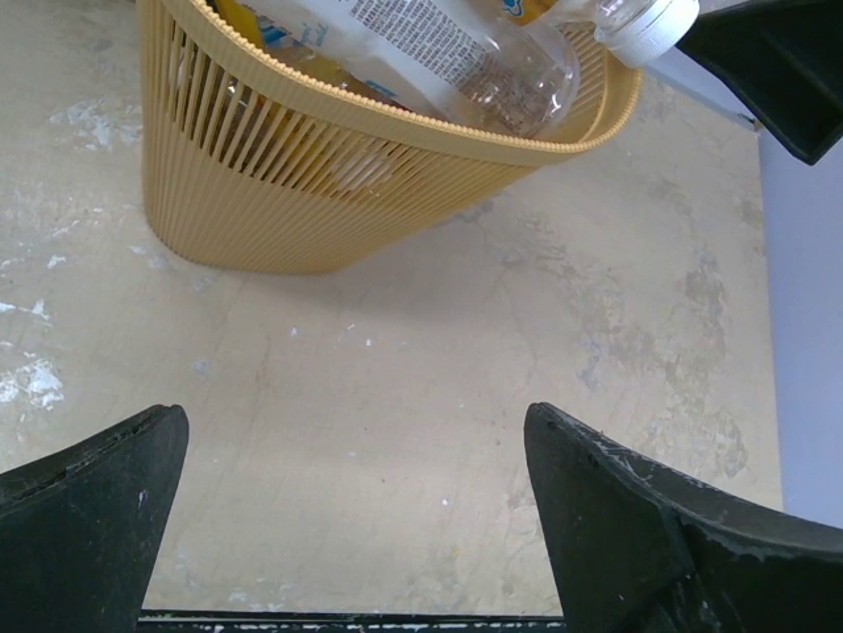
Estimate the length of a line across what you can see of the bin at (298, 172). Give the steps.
Actual size ≈ 22.7 cm
Edges: (144, 129), (564, 160)
Size in pixels = sqrt((564 - 144)^2 + (160 - 129)^2) = 421 px
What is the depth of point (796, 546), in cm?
5.9
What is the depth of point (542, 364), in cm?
61.0
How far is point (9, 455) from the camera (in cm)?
38.8
